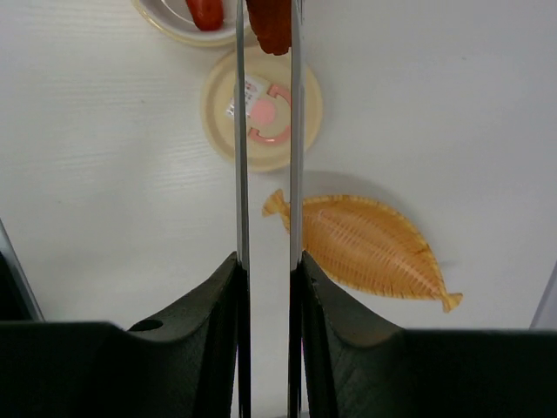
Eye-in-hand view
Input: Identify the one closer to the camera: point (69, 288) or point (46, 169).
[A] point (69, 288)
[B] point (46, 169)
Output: [B]
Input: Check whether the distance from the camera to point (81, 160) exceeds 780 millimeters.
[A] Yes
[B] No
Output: [B]
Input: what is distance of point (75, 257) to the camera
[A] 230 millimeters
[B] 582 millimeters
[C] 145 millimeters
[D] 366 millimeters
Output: [D]
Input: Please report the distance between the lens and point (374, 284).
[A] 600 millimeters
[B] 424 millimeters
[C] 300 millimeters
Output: [B]
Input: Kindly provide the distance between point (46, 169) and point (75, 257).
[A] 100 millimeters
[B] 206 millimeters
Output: [A]
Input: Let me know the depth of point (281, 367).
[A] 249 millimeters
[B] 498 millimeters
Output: [B]
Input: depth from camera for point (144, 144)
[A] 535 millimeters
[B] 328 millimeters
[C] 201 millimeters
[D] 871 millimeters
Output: [B]
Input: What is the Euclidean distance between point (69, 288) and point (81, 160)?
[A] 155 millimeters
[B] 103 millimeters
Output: [A]
